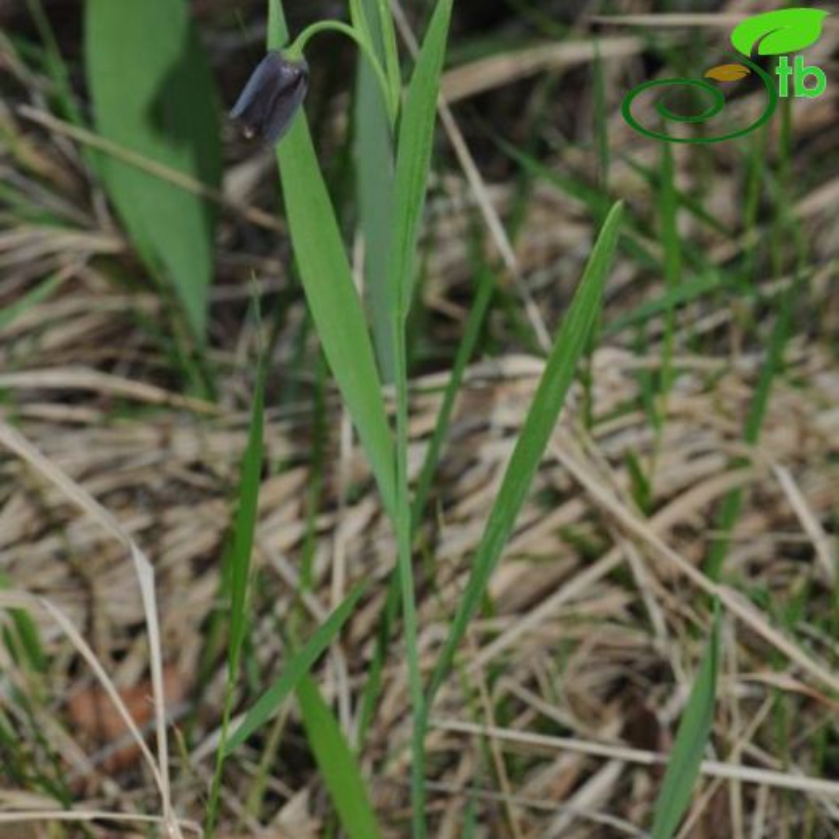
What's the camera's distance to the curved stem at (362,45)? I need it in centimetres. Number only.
56.8
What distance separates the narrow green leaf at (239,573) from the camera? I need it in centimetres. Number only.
60.0
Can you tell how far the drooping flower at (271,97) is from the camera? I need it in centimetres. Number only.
56.9
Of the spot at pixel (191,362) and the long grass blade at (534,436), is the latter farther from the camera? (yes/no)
No.
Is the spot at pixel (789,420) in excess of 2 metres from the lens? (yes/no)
No.
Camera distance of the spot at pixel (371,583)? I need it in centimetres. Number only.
79.4
